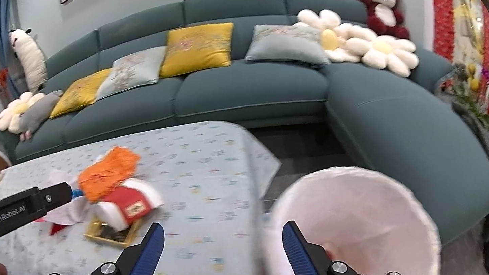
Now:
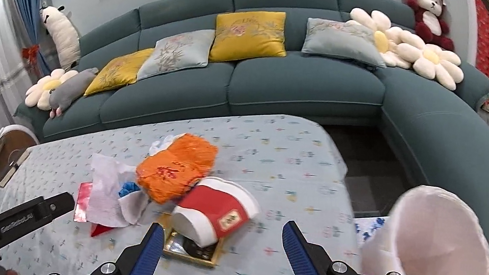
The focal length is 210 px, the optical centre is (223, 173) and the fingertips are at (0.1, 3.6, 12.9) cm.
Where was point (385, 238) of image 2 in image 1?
[272, 218]
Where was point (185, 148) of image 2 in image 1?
[115, 158]
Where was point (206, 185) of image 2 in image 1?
[123, 185]
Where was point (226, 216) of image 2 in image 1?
[132, 206]
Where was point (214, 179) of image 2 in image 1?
[131, 180]
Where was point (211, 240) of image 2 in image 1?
[123, 226]
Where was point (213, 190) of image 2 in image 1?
[127, 188]
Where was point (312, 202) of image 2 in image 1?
[212, 192]
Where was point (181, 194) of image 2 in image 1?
[107, 194]
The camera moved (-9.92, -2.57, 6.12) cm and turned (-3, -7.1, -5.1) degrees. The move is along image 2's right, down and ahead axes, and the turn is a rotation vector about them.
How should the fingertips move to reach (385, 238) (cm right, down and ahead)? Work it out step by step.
Match in image 1: (272, 218)
Lens distortion: too large to triangulate
Depth by eye: about 17.4 cm
Right of the camera: about 18.1 cm
Down from the camera: about 7.3 cm
Offset = (right, down, depth) - fingertips = (18.1, 7.3, 17.4) - (0.1, 3.6, 12.9) = (18.0, 3.7, 4.5) cm
Between the fingers? no
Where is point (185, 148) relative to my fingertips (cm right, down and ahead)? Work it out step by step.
Match in image 1: (115, 158)
Lens distortion: too large to triangulate
Depth by eye: about 32.7 cm
Right of the camera = (x - centre x) * depth / focal length = (185 - 223) * 32.7 / 210 = -5.9 cm
Down from the camera = (y - centre y) * depth / focal length = (148 - 173) * 32.7 / 210 = -3.9 cm
Offset = (right, down, depth) - fingertips = (-5.9, -3.9, 32.7) - (0.1, 3.6, 12.9) = (-6.0, -7.5, 19.8) cm
Between the fingers? no
